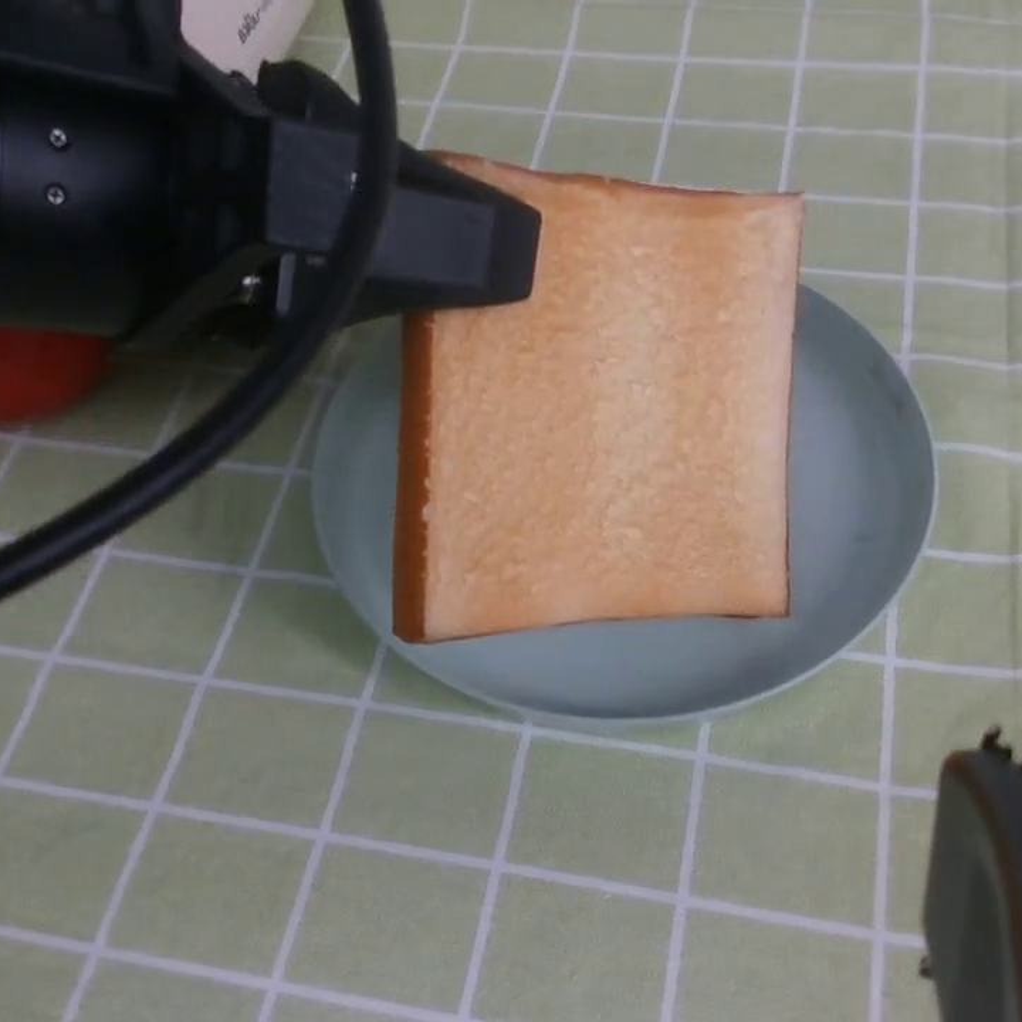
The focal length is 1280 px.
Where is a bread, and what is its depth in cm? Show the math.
Pixel: (596, 395)
Edges: (591, 620), (604, 178)
Size in the image = sqrt((604 - 591)^2 + (620 - 178)^2) = 442 px
Real size: about 9.9 cm
Distance = focal length * real size / size in the image = 1280 * 9.9 / 442 = 28.7 cm
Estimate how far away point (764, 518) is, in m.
0.309
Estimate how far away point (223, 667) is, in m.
0.381
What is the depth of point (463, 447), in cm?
27.5
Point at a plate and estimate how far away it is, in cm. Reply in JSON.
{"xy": [603, 676], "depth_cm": 36.4}
